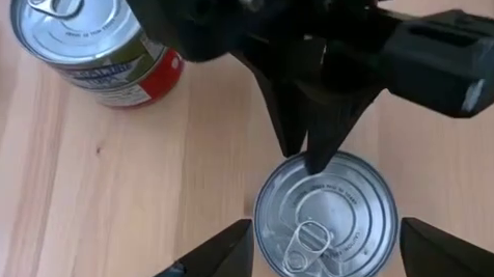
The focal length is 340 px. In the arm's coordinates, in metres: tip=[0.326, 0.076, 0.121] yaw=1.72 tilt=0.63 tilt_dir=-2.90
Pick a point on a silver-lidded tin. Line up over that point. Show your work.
Silver-lidded tin: at (327, 222)
Spot straight below the gripper: (321, 249)
Gap right in the image: about 0.003 m
Gap up in the image: about 0.016 m
Image right, in the arm's axes = (cos(yaw), sin(yaw)) = (cos(1.72), sin(1.72)) = (-0.149, 0.989)
Image up, in the arm's axes = (-sin(yaw), cos(yaw)) = (-0.989, -0.149)
Move = gap right * image right + gap up * image up = 0.003 * (-0.149, 0.989) + 0.016 * (-0.989, -0.149) = (-0.016, 0.001) m
New position = tip + move = (0.326, 0.076) + (-0.016, 0.001) = (0.310, 0.077) m
Length of the move = sqrt((-0.016)^2 + 0.001^2) = 0.016 m
Lined up before the move (within 0.02 m)? 0.016 < 0.02, so yes
